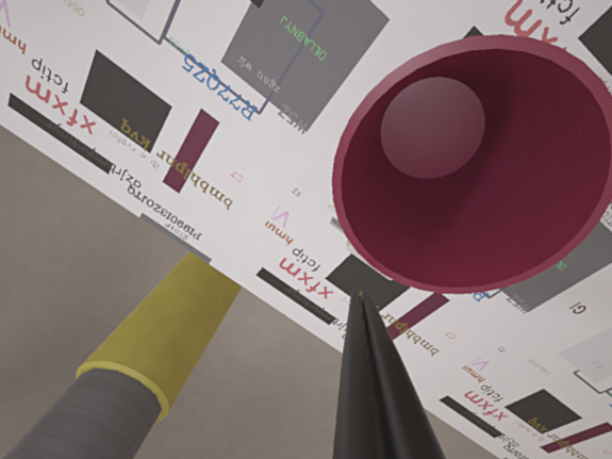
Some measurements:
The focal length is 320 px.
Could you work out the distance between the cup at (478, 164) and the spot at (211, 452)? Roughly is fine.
215 centimeters
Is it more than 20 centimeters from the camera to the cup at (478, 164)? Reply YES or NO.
NO
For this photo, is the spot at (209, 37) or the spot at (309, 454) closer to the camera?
the spot at (209, 37)
